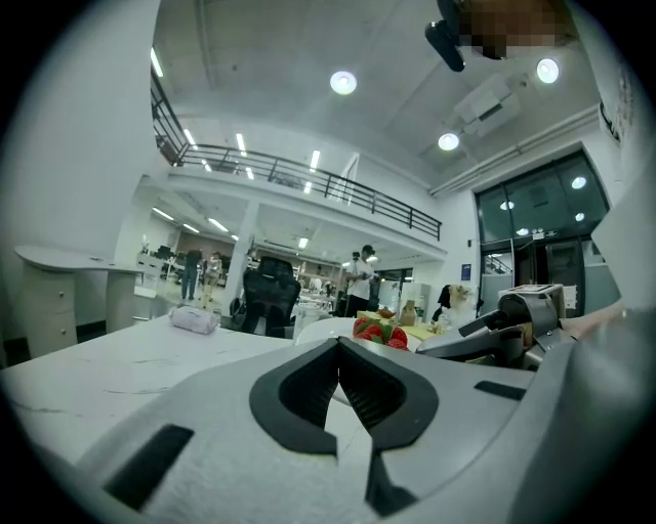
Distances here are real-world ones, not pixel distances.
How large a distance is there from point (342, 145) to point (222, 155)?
3.28 m

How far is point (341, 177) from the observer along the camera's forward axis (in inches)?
144.91

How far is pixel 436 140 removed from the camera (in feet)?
11.20

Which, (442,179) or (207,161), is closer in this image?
(207,161)

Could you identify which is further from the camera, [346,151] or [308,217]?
[346,151]

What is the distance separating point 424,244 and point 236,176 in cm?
509.2

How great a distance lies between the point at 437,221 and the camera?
15.079 feet

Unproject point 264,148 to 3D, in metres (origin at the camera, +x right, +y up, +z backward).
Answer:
(-2.508, 4.237, -4.747)

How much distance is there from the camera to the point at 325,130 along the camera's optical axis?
11.952 feet

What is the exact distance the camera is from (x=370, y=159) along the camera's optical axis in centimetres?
425.3

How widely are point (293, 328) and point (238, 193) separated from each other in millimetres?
3059

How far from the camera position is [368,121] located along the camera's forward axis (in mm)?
3404

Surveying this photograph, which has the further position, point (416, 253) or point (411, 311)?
point (416, 253)

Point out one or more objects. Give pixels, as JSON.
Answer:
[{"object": "plate", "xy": [322, 329]}]

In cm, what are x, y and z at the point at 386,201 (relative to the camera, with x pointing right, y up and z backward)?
(156.2, 176.1, -414.1)

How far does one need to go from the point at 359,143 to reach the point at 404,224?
2780 mm

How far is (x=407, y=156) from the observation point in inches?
172.71

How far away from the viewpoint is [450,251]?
4199 millimetres
